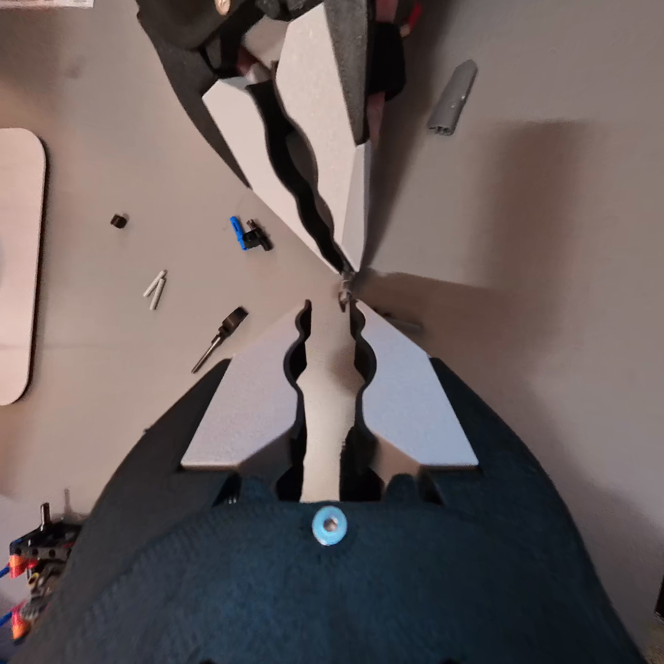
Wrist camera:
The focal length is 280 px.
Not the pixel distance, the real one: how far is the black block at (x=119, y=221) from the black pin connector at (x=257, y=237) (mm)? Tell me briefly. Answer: Just about 113 mm.
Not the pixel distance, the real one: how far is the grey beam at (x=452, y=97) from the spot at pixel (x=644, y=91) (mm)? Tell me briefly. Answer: Just about 97 mm.
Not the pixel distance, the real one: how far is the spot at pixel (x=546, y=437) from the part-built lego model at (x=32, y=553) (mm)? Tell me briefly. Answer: Just about 350 mm.
